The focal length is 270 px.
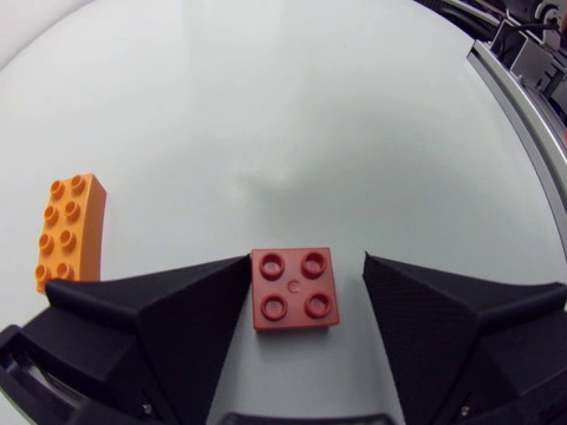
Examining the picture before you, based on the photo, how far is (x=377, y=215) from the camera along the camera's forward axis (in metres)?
0.14

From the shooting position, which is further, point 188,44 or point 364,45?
point 364,45

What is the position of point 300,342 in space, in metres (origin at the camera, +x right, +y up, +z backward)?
(0.006, -0.055, -0.104)

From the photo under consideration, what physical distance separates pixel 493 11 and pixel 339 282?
5.868 feet

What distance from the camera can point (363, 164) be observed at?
0.508 ft

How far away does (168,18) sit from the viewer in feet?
0.88

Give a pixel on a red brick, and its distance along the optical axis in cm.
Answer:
(293,287), 9.8 cm

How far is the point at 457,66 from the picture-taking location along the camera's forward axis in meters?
0.26

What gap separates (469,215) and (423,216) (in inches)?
1.51

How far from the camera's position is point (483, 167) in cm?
16.6

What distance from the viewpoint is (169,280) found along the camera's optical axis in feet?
0.25

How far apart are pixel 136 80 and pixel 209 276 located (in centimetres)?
19.7

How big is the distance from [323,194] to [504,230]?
132 millimetres

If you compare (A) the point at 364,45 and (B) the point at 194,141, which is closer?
(B) the point at 194,141

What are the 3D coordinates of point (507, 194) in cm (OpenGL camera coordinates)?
(17.2, 1.1, -15.4)

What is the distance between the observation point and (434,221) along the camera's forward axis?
138 millimetres

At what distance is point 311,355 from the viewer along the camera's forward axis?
102mm

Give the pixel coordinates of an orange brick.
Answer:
(67, 227)
